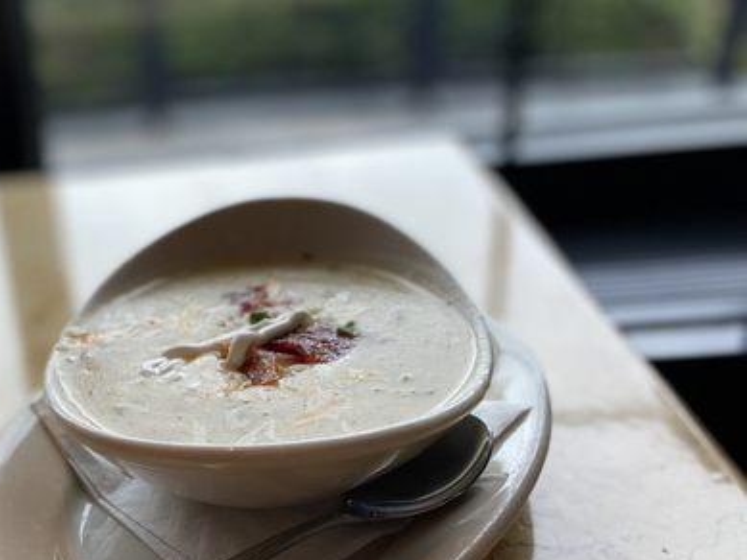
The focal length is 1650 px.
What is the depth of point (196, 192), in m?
1.081
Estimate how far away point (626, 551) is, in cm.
63.6
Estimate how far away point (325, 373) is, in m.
0.626
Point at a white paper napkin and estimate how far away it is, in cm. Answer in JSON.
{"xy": [229, 526], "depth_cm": 61.1}
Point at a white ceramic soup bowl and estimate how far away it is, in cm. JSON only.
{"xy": [287, 457], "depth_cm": 56.0}
